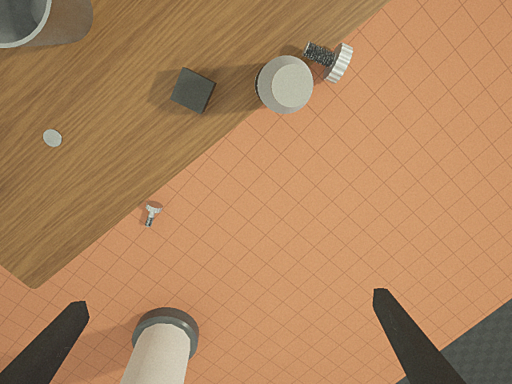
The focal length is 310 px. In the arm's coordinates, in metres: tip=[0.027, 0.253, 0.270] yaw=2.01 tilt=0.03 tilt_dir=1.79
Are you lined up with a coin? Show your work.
Coin: pixel (52, 138)
Spot straight below the gripper: (239, 142)
Offset right in the image ≈ -0.207 m
Offset up in the image ≈ 0.016 m
Image right, in the arm's axes = (cos(yaw), sin(yaw)) = (cos(2.01), sin(2.01)) = (-0.425, 0.905)
Image up, in the arm's axes = (-sin(yaw), cos(yaw)) = (-0.905, -0.425)
Move = offset right * image right + offset up * image up = -0.207 * (-0.425, 0.905) + 0.016 * (-0.905, -0.425) = (0.073, -0.194) m
New position = tip + move = (0.027, 0.253) + (0.073, -0.194) = (0.100, 0.059) m
Length of the move = sqrt(0.073^2 + (-0.194)^2) = 0.207 m
Lined up (within 0.02 m)? 0.207 >= 0.02, so no
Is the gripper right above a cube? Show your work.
Cube: pixel (193, 90)
Spot straight below the gripper: (239, 142)
Offset right in the image ≈ -0.042 m
Offset up in the image ≈ 0.059 m
Image right, in the arm's axes = (cos(yaw), sin(yaw)) = (cos(2.01), sin(2.01)) = (-0.425, 0.905)
Image up, in the arm's axes = (-sin(yaw), cos(yaw)) = (-0.905, -0.425)
Move = offset right * image right + offset up * image up = -0.042 * (-0.425, 0.905) + 0.059 * (-0.905, -0.425) = (-0.036, -0.063) m
New position = tip + move = (0.027, 0.253) + (-0.036, -0.063) = (-0.009, 0.190) m
Length of the move = sqrt((-0.036)^2 + (-0.063)^2) = 0.073 m
Lined up (within 0.02 m)? 0.073 >= 0.02, so no
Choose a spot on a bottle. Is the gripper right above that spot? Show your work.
Bottle: pixel (284, 84)
Spot straight below the gripper: (239, 142)
Offset right in the image ≈ 0.037 m
Offset up in the image ≈ 0.063 m
Image right, in the arm's axes = (cos(yaw), sin(yaw)) = (cos(2.01), sin(2.01)) = (-0.425, 0.905)
Image up, in the arm's axes = (-sin(yaw), cos(yaw)) = (-0.905, -0.425)
Move = offset right * image right + offset up * image up = 0.037 * (-0.425, 0.905) + 0.063 * (-0.905, -0.425) = (-0.073, 0.007) m
New position = tip + move = (0.027, 0.253) + (-0.073, 0.007) = (-0.046, 0.260) m
Length of the move = sqrt((-0.073)^2 + 0.007^2) = 0.073 m
Lined up (within 0.02 m)? 0.073 >= 0.02, so no
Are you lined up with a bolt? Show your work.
Bolt: pixel (153, 209)
Spot straight below the gripper: (239, 142)
Offset right in the image ≈ -0.105 m
Offset up in the image ≈ -0.070 m
Image right, in the arm's axes = (cos(yaw), sin(yaw)) = (cos(2.01), sin(2.01)) = (-0.425, 0.905)
Image up, in the arm's axes = (-sin(yaw), cos(yaw)) = (-0.905, -0.425)
Move = offset right * image right + offset up * image up = -0.105 * (-0.425, 0.905) + (-0.070) * (-0.905, -0.425) = (0.108, -0.065) m
New position = tip + move = (0.027, 0.253) + (0.108, -0.065) = (0.135, 0.188) m
Length of the move = sqrt(0.108^2 + (-0.065)^2) = 0.126 m
Lined up (within 0.02 m)? 0.126 >= 0.02, so no
